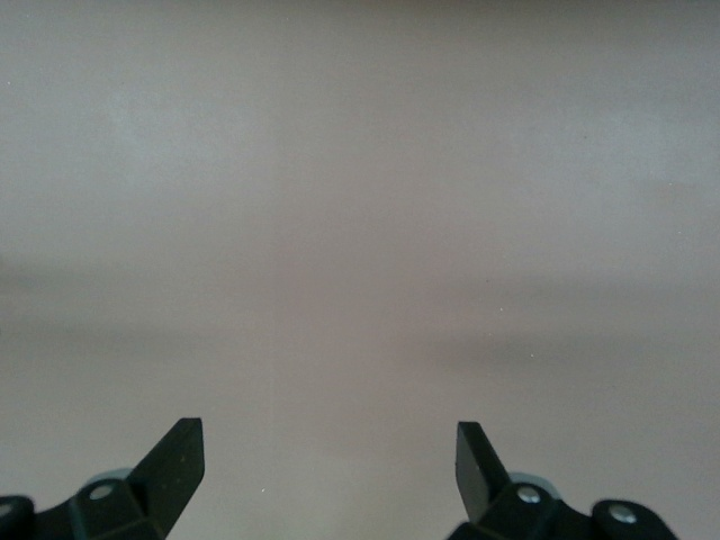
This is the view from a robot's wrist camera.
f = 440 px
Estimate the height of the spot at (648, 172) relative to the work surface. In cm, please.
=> 0.0 cm
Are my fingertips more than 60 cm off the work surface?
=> no
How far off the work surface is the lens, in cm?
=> 55.9 cm
